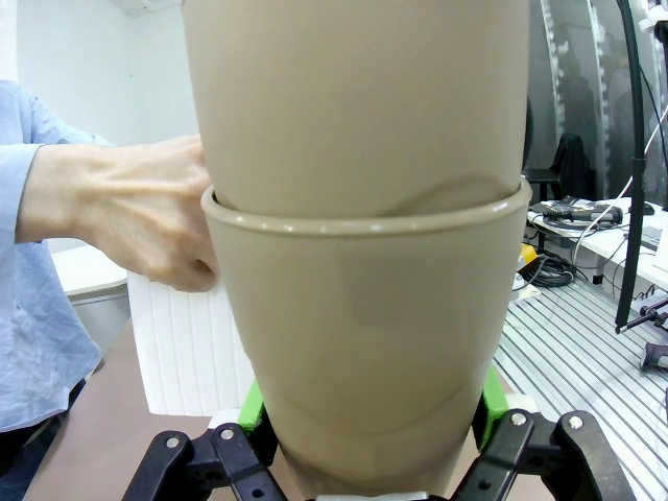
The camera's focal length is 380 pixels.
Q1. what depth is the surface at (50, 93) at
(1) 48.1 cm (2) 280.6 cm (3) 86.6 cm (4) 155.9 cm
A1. 4

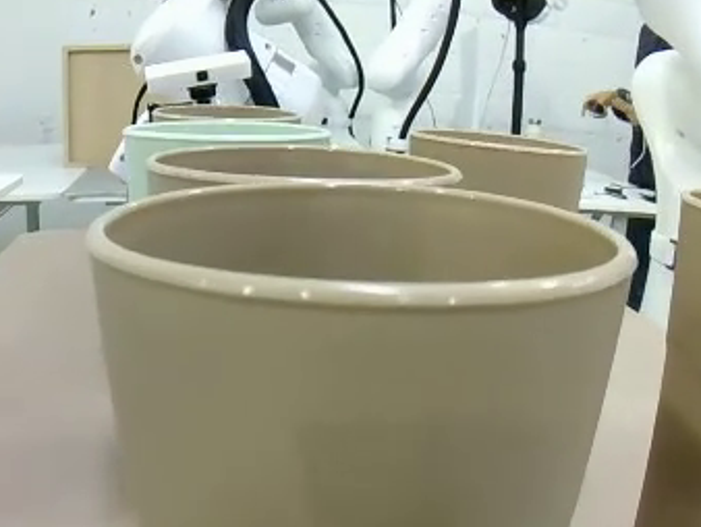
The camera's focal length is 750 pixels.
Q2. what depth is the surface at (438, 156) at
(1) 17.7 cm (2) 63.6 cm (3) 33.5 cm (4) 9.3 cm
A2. 3

